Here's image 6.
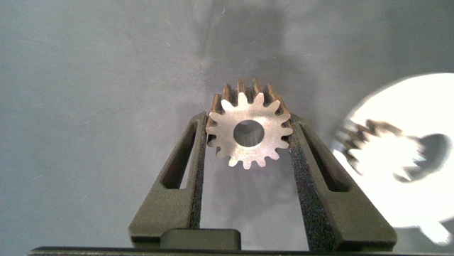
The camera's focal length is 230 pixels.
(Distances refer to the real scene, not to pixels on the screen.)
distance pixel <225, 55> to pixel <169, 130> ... 7cm
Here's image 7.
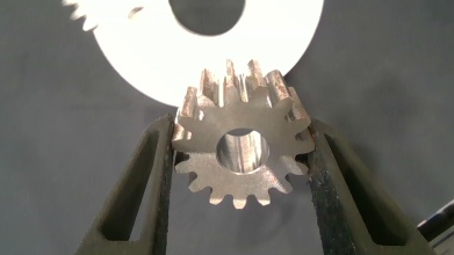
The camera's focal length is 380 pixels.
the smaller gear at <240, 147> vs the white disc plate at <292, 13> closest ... the smaller gear
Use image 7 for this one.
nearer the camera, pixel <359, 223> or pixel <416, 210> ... pixel <359, 223>
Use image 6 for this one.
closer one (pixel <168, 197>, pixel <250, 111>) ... pixel <168, 197>
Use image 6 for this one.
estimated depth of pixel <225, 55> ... 16cm
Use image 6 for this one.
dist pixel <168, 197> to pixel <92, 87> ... 14cm
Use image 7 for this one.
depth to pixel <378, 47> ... 25cm
